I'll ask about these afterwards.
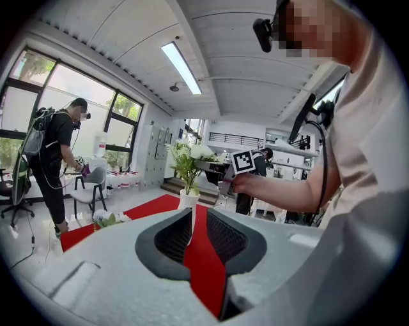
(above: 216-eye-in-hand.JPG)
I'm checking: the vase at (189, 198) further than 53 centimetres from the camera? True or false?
False.
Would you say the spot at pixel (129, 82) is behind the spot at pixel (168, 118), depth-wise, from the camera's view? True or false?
False.
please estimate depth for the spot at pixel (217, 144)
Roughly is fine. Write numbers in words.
Five hundred sixty-five centimetres.
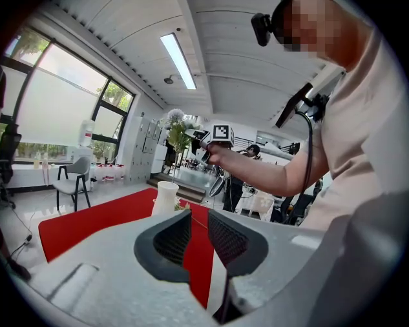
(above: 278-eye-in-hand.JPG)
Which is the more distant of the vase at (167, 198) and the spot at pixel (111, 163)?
The spot at pixel (111, 163).
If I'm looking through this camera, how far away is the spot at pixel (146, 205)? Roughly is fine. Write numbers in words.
Fifty-four centimetres.
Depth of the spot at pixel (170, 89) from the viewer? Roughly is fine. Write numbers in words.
Two hundred thirty-eight centimetres.
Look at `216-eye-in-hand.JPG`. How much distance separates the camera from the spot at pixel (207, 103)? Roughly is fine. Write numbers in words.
Two hundred eighty-two centimetres.
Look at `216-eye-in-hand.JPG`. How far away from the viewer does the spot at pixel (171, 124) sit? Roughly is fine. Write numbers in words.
Three hundred seventy-seven centimetres.
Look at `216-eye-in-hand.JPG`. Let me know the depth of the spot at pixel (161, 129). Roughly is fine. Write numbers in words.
Two hundred seventy-three centimetres.
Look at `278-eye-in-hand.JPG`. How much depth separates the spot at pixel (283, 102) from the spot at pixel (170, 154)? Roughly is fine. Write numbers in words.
Two hundred three centimetres.
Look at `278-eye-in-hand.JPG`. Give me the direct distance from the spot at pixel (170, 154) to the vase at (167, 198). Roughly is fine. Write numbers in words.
Three hundred sixty-nine centimetres.
